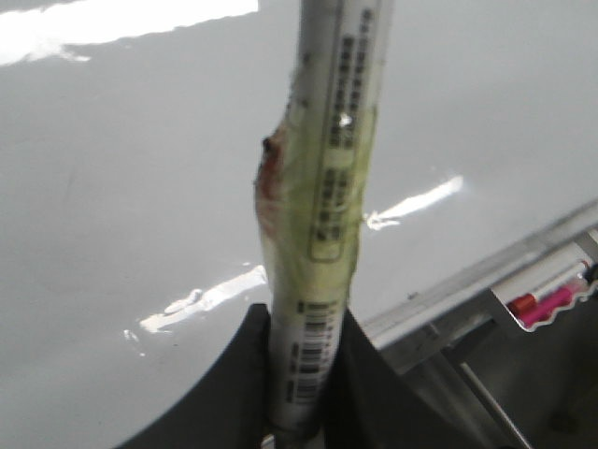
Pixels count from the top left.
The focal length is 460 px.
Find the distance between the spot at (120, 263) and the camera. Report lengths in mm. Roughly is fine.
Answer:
225
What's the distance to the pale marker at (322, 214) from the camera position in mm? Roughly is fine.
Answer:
78
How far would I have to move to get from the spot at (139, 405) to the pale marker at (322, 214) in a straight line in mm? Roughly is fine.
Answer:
195
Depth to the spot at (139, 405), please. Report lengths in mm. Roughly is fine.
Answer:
227
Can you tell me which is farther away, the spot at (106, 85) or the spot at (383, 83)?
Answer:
spot at (383, 83)
